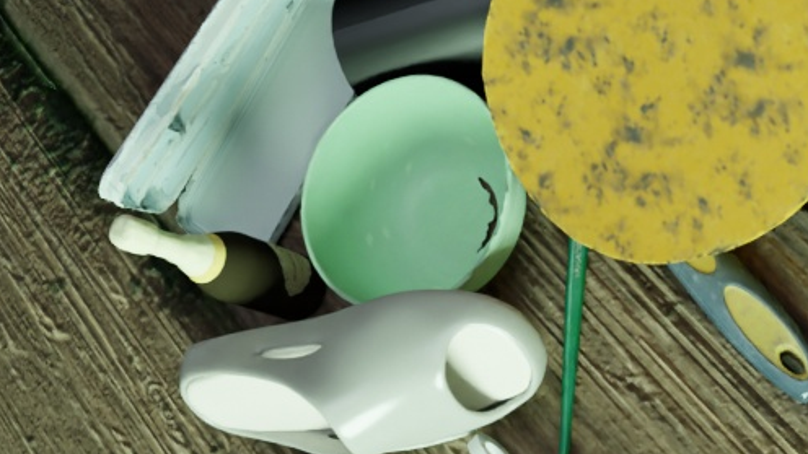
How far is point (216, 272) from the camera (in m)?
0.93
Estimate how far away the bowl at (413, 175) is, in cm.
94.2
